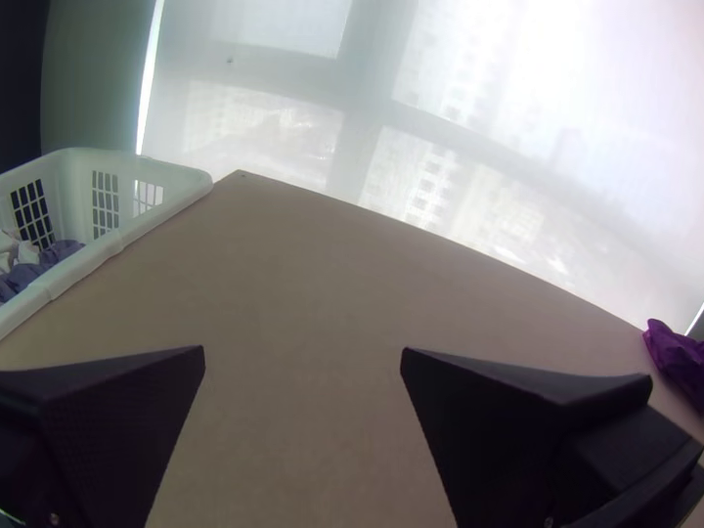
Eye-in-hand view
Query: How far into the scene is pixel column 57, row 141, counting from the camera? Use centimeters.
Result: 78.7 cm.
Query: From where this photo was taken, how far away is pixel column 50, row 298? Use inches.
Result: 7.9 in.
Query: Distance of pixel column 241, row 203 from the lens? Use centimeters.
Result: 45.9 cm.
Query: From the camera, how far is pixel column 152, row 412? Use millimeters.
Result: 64 mm.
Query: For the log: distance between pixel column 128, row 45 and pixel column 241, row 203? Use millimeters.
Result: 684 mm.
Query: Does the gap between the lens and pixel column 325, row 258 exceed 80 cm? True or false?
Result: False.
